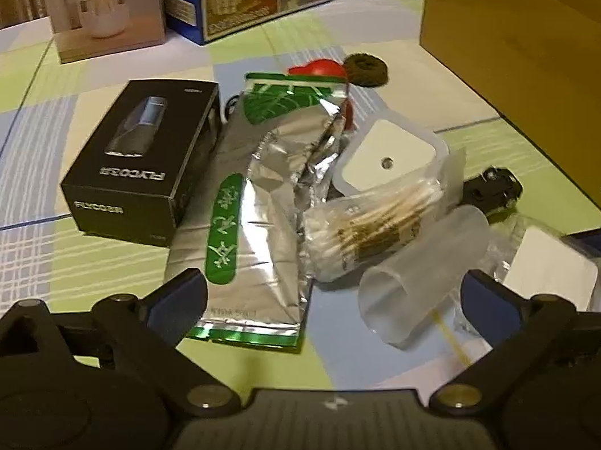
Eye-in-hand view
what is distance of the black box near (132, 178) to the camera
Measure in cm. Tell me briefly.
Depth: 23.2 centimetres.
What would a ruler say the frosted plastic cup near (398, 292) is, lengthwise, in cm? Tell me briefly.
Probably 8.6 centimetres.
Tell me the distance between the camera and the frosted plastic cup near (398, 292). Measure in cm. Tell me briefly.
Maybe 19.5 centimetres.
